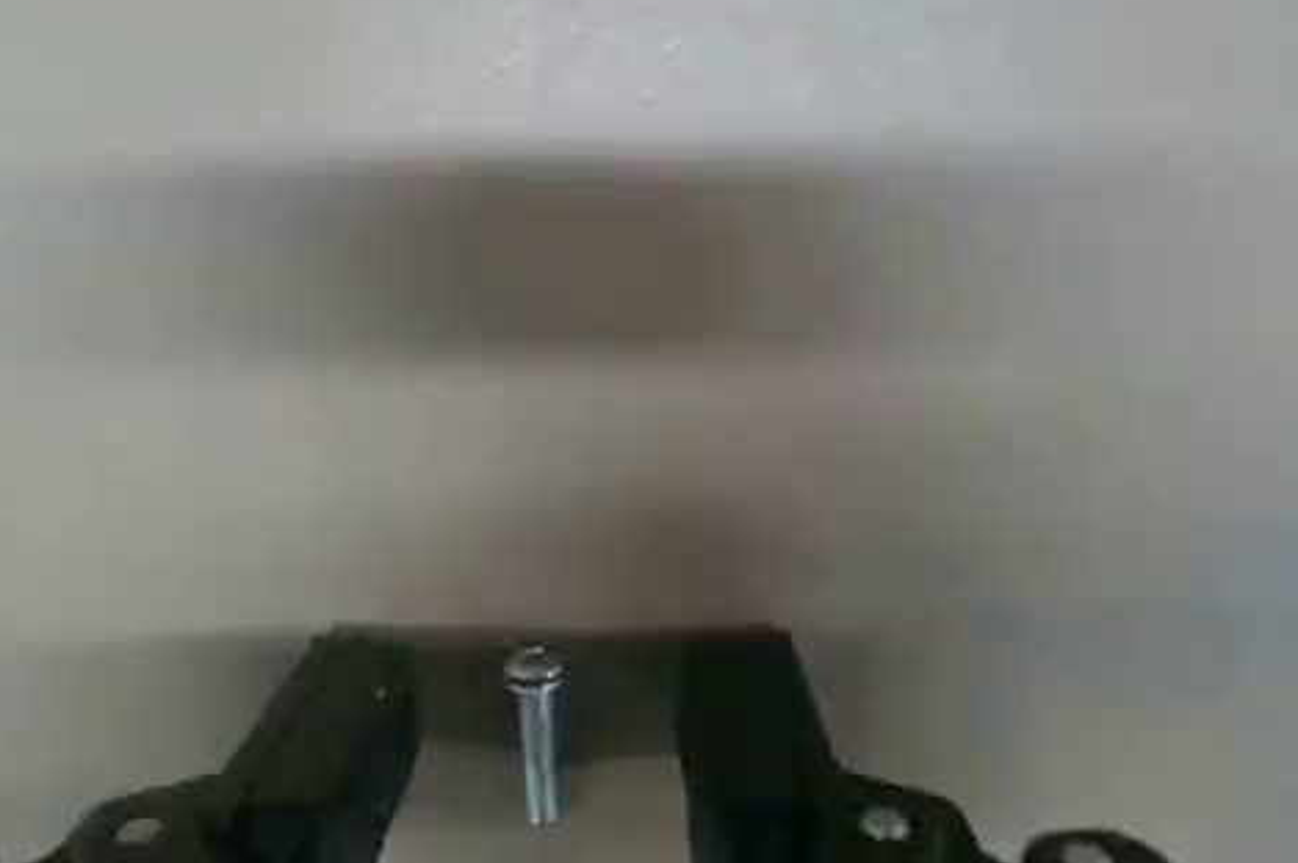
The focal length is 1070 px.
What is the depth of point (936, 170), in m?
0.151
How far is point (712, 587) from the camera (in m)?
0.161
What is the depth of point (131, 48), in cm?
15.0
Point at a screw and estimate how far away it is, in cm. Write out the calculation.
Pixel: (535, 734)
Endpoints: (534, 643), (534, 825)
Span in the image = 825 - 643 = 182 px
True span ≈ 2.9 cm
Distance = focal length * true span / span in the image = 1070 * 2.9 / 182 = 17.0 cm
